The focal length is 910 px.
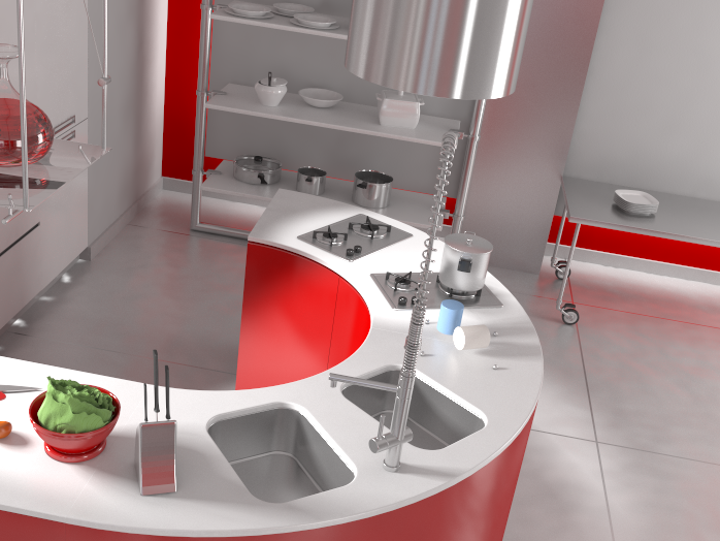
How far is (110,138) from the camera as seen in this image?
212 inches

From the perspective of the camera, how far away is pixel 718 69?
5.40 m

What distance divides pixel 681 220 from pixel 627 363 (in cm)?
90

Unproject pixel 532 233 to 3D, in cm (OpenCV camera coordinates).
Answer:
(111, -23, 589)

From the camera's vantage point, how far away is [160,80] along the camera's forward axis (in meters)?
6.09

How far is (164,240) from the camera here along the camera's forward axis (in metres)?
5.74

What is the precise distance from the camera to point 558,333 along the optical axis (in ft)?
17.3

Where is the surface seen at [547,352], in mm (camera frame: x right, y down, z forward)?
(1034, 453, 5060)

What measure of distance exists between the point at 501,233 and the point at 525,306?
1.93 ft

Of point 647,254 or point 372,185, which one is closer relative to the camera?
point 372,185

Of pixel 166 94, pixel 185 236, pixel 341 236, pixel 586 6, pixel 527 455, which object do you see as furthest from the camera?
pixel 166 94

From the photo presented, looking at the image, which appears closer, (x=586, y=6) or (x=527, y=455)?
(x=527, y=455)

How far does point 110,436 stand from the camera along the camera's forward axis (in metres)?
2.47

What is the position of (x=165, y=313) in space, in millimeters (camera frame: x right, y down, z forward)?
(-1045, 230, 4901)

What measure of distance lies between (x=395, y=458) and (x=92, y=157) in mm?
1116

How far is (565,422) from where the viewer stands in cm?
445

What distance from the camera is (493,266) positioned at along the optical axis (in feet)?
19.8

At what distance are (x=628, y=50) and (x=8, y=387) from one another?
13.7 ft

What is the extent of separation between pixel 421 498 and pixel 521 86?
3624 mm

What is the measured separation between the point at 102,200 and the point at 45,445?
3244 mm

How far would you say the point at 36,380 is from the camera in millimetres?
2661

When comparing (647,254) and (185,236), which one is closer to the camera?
(185,236)

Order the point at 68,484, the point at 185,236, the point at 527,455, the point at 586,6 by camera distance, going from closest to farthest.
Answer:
the point at 68,484, the point at 527,455, the point at 586,6, the point at 185,236
